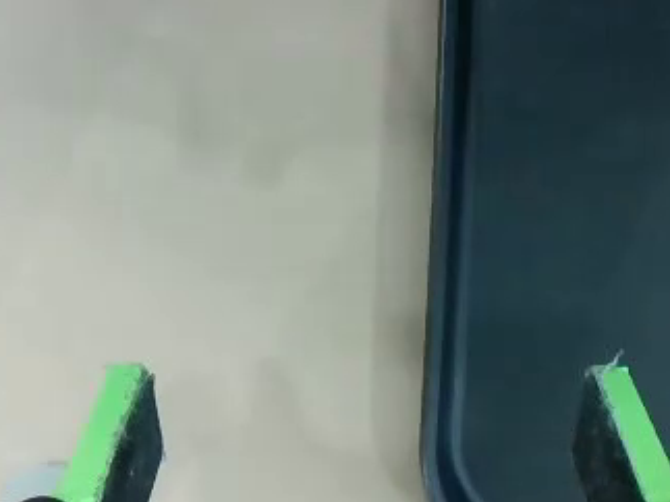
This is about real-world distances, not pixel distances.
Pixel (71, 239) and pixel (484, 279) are 13.1 centimetres apart.
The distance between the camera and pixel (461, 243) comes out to 23.8 centimetres.
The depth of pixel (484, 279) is 24.1 centimetres.
